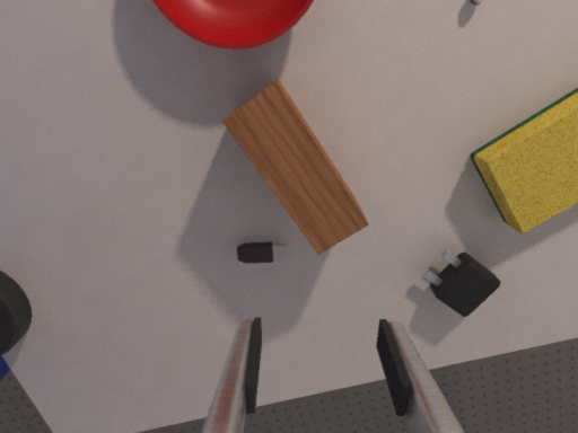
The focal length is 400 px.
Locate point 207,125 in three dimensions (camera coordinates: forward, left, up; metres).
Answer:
(0.295, 0.061, 0.068)

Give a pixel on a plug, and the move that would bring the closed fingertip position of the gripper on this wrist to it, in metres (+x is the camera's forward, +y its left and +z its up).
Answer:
[261, 253], offset (0.206, 0.032, 0.004)

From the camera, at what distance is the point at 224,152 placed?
0.993 feet

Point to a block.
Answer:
[296, 167]

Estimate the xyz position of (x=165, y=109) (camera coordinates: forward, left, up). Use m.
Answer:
(0.291, 0.091, 0.078)

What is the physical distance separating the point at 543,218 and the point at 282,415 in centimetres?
113.1

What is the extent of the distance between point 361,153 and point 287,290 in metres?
0.134

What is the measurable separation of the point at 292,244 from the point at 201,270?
0.082 meters

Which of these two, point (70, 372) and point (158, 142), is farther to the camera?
point (70, 372)

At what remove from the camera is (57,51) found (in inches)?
10.85

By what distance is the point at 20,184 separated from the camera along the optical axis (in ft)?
1.016

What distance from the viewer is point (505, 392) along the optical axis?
47.36 inches

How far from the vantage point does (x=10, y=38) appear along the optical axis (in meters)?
0.272

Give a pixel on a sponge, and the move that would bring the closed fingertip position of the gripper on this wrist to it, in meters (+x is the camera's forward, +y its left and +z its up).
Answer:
[533, 166], offset (0.166, -0.165, 0.070)

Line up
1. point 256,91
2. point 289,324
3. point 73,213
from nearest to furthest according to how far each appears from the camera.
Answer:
point 256,91 → point 73,213 → point 289,324

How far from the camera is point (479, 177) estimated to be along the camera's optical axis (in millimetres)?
312

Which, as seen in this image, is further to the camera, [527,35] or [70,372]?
[70,372]

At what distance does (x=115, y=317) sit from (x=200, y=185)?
0.150m

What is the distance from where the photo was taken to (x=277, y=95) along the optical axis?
0.757 ft

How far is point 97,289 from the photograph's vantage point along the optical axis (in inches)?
13.57
